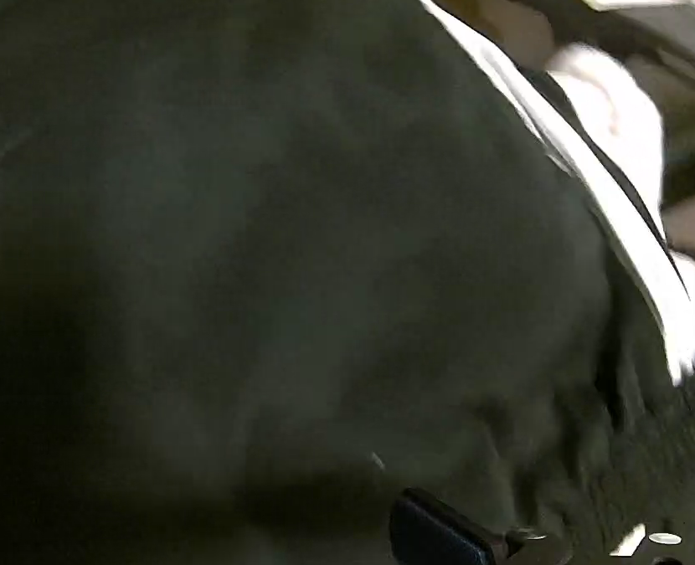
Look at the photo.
Input: Which sits in front relative to the camera, pixel <408, 95> or pixel <167, 482>?
Output: pixel <167, 482>
Input: I'd like the distance from the camera to pixel <136, 314>. [m] A rough figure will do.
Output: 0.14 meters
Input: Which is farther from the spot the photo was taken from, pixel <609, 423> or pixel <239, 294>?
Output: pixel <609, 423>
Input: Find the distance between pixel <581, 454> and the camera. [m] A rough figure will do.
Output: 0.21 meters
